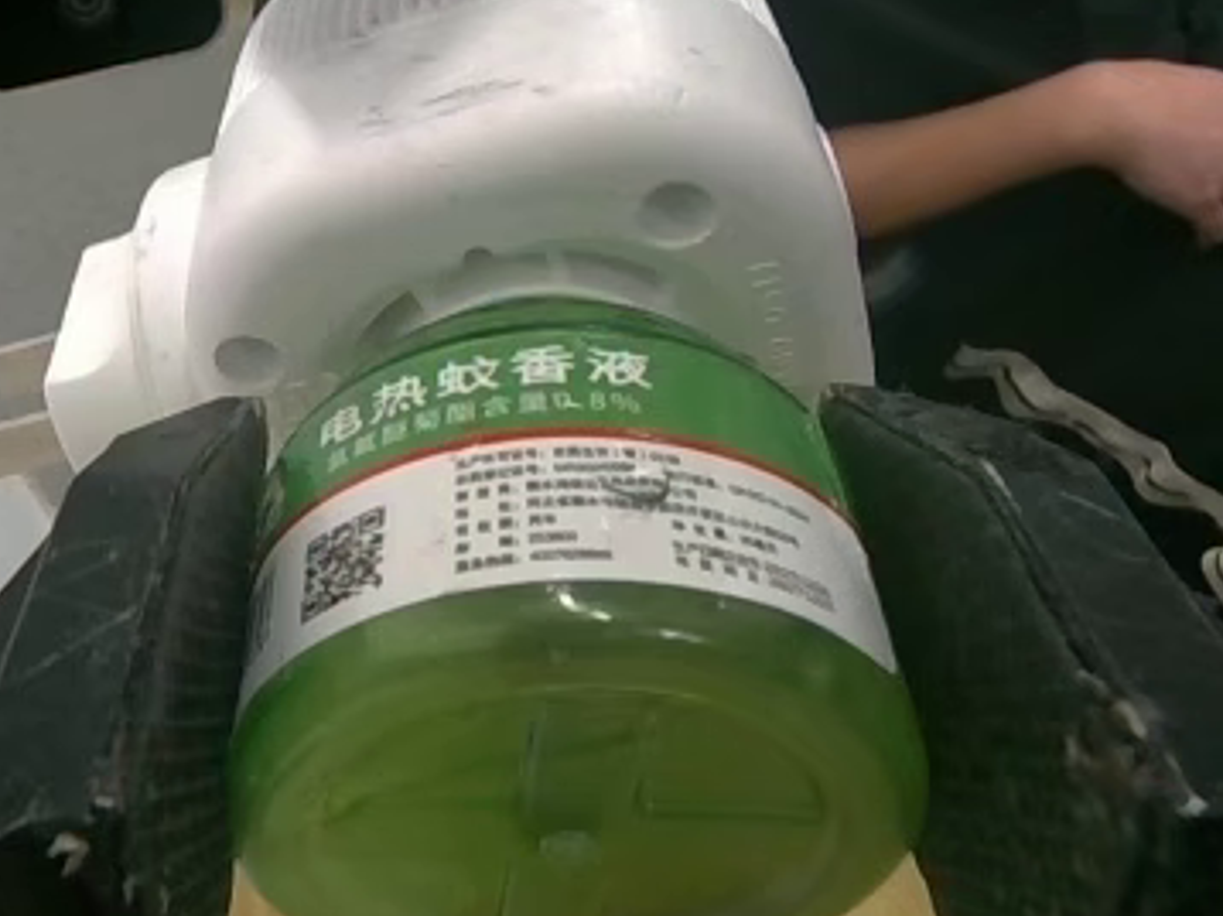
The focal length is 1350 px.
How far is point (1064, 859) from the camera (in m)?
0.064
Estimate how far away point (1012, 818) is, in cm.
6.8
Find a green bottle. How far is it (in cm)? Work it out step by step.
Location: (579, 722)
Opposite edges: (251, 644), (886, 644)
Apparent span = 886 - 251 = 635 px
Actual span ~ 3.6 cm
Distance from the camera = focal length * actual span / apparent span = 1350 * 3.6 / 635 = 7.7 cm
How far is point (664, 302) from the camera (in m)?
0.102
